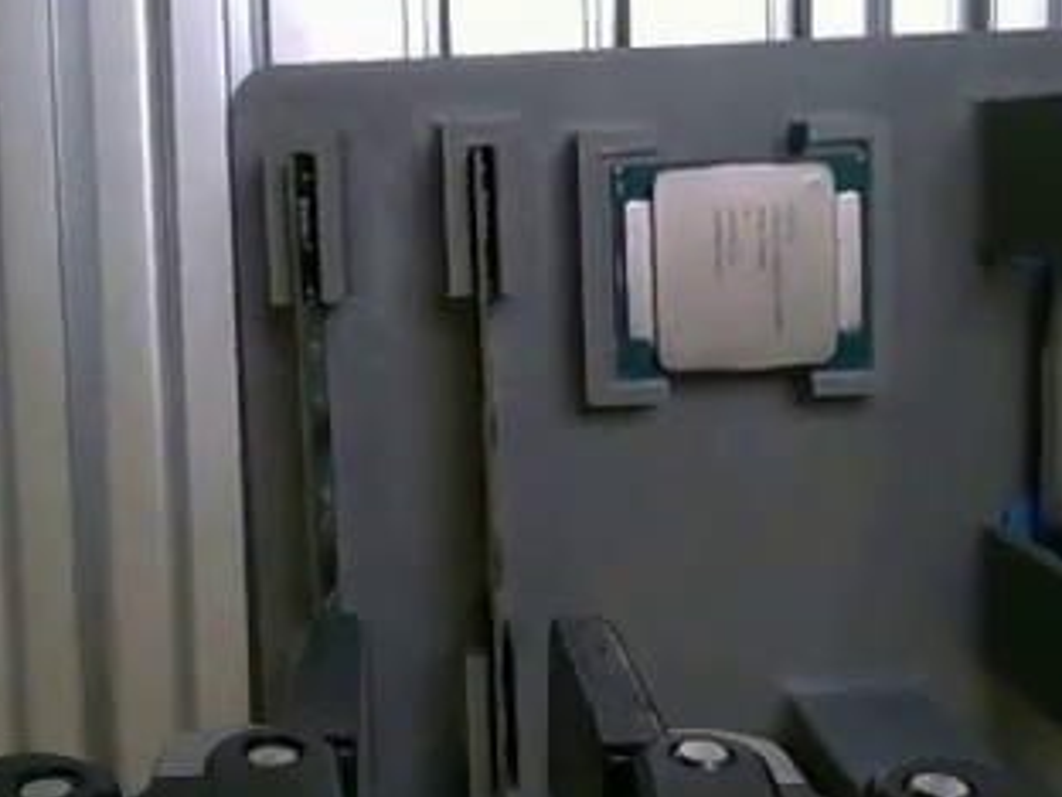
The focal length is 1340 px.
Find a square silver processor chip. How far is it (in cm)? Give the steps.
Location: (747, 233)
Edges: (752, 164), (760, 368)
Size in the image = √((760 - 752)² + (368 - 164)²) = 204 px
Real size ≈ 4.2 cm
Distance = focal length × real size / size in the image = 1340 × 4.2 / 204 = 27.6 cm
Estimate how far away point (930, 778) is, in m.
0.106
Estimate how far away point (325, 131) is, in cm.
26.9
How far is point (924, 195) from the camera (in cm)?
28.8
